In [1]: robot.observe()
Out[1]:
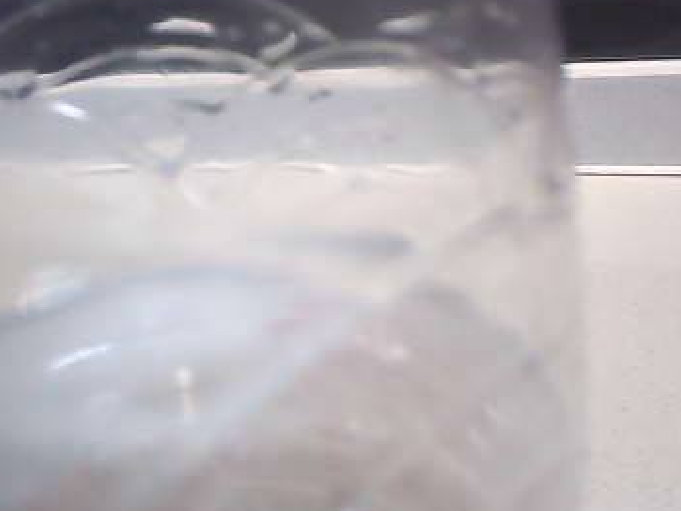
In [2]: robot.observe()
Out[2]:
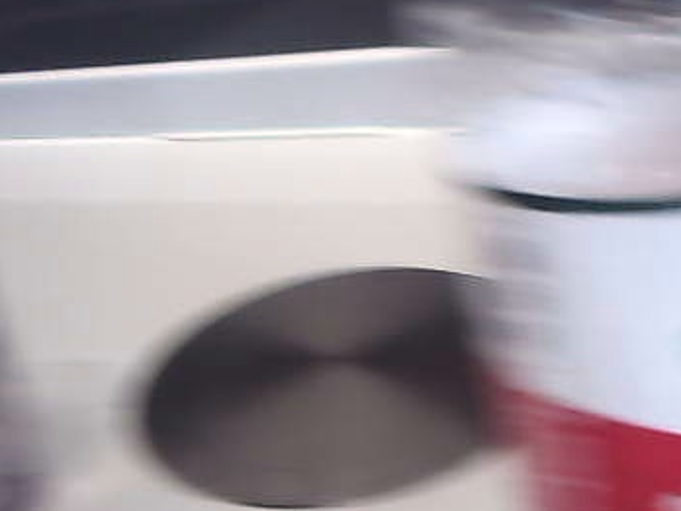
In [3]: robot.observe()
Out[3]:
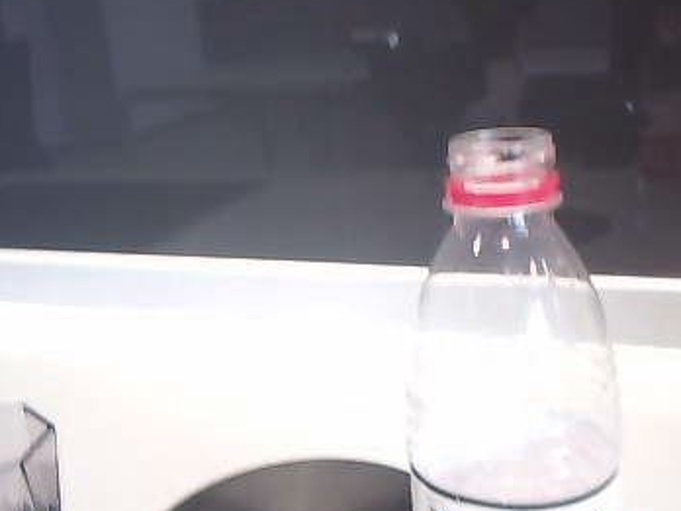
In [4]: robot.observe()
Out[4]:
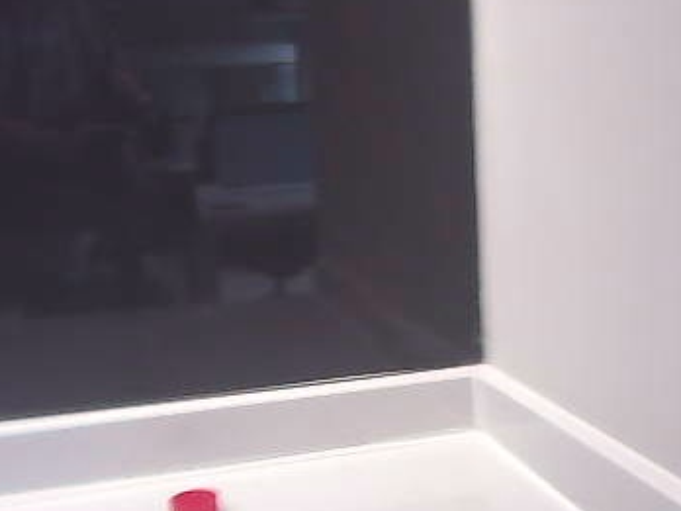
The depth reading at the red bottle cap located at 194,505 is 0.601 meters.
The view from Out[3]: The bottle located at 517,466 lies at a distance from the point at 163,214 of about 0.624 meters.
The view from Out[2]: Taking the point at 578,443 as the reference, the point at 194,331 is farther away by 0.251 meters.
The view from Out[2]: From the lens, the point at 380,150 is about 0.613 meters away.
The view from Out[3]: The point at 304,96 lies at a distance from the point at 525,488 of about 0.537 meters.
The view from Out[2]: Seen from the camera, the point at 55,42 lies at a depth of 0.748 meters.
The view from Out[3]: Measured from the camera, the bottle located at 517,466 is 0.247 meters away.
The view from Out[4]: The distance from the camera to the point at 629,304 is 0.549 meters.
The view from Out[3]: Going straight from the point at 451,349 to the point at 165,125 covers 0.591 meters.
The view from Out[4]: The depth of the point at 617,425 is 0.571 meters.
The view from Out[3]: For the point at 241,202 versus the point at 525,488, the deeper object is the point at 241,202.
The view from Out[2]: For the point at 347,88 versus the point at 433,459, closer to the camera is the point at 433,459.
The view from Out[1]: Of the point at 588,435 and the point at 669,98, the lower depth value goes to the point at 588,435.
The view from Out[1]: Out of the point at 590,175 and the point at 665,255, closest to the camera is the point at 665,255.
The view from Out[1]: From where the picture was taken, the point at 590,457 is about 0.263 meters away.
